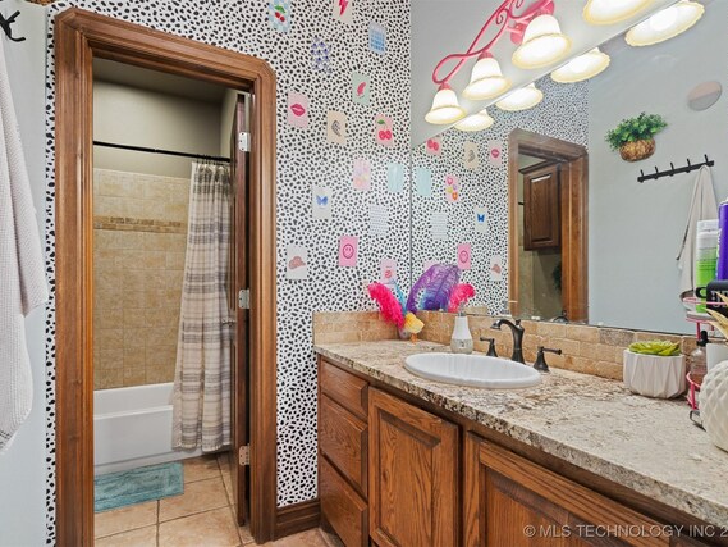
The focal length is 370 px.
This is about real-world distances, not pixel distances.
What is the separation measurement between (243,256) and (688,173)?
5.46ft

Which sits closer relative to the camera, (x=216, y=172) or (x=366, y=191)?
(x=366, y=191)

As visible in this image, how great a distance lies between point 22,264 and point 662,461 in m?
1.41

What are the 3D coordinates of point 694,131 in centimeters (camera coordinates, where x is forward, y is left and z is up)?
(103, -89, 38)

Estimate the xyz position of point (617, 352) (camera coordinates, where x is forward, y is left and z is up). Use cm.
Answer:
(118, -78, -25)

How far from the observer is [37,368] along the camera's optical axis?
127 centimetres

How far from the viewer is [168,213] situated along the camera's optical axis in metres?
2.97

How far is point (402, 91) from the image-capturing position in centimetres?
211

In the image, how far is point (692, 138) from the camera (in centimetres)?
104

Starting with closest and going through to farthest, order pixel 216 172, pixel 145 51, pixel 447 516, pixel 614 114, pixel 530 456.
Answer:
pixel 530 456 < pixel 447 516 < pixel 614 114 < pixel 145 51 < pixel 216 172

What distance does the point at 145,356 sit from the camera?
110 inches

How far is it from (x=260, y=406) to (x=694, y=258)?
1634 millimetres

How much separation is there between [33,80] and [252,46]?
86cm

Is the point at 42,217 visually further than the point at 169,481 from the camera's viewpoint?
No

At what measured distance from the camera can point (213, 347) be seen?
234 centimetres

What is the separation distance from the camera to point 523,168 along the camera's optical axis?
5.13ft

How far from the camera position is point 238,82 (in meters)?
1.68

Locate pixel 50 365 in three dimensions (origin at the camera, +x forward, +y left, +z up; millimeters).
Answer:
(1298, 1153, -339)

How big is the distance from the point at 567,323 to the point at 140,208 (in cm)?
304

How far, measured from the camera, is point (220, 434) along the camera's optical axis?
2354 millimetres

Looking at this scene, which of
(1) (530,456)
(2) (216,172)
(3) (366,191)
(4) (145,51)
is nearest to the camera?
(1) (530,456)

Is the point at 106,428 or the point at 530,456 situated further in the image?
the point at 106,428

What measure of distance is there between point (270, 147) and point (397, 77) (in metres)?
0.91
